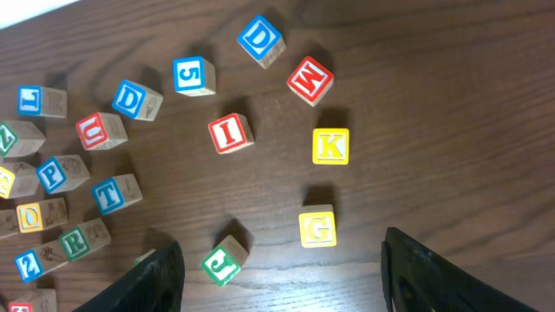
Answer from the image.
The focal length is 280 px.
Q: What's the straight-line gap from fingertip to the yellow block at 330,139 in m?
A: 0.160
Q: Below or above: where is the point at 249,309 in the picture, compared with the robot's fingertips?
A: below
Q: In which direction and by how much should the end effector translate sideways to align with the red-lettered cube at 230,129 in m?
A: left 0.041
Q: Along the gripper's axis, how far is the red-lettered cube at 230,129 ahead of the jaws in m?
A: 0.170
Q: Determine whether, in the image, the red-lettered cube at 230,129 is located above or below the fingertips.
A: above
